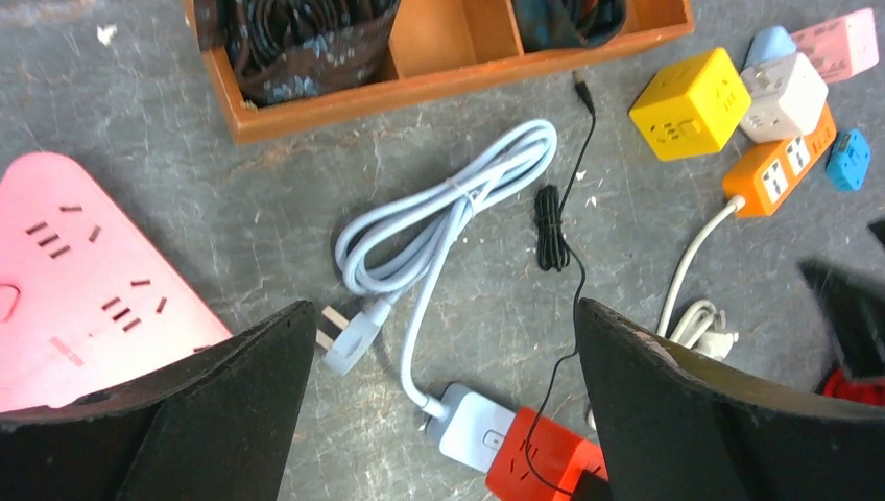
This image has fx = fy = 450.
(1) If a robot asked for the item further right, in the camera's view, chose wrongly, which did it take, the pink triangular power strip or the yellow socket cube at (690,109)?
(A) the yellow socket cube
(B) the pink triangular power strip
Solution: B
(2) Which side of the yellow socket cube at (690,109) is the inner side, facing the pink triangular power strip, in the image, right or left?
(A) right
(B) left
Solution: B
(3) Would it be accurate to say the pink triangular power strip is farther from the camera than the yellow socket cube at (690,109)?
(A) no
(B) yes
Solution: A
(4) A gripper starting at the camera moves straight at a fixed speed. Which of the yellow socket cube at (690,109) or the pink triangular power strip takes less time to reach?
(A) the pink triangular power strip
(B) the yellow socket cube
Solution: A
